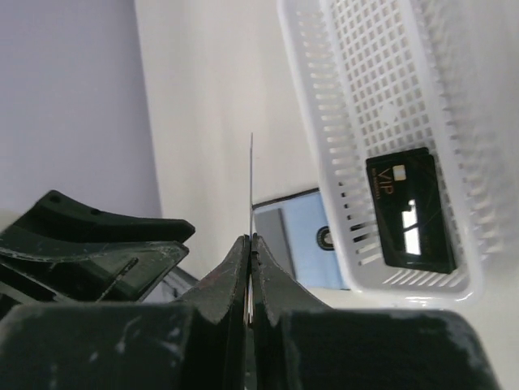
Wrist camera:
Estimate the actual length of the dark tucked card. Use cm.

about 8.9 cm

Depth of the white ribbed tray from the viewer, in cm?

about 24.5 cm

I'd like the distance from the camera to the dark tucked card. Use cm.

about 23.6 cm

